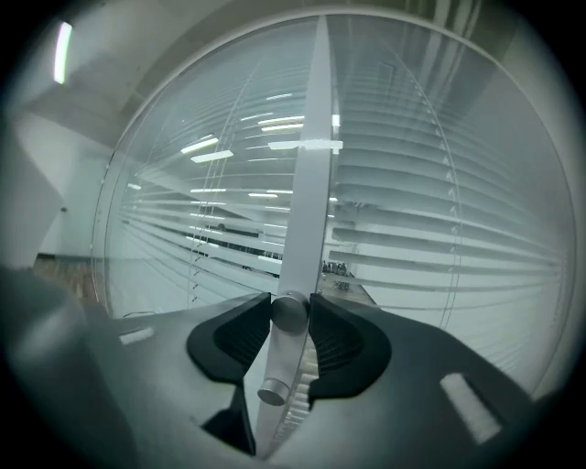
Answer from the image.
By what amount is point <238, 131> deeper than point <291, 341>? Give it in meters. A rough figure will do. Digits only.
0.09
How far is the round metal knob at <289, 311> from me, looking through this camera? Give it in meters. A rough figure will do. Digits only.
0.10
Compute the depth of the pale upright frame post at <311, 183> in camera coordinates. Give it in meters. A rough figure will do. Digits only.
0.12
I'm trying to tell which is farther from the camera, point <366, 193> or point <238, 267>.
point <238, 267>
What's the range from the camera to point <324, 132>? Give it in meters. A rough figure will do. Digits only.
0.12
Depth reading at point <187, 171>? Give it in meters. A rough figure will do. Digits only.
0.22
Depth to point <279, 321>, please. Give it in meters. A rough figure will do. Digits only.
0.10
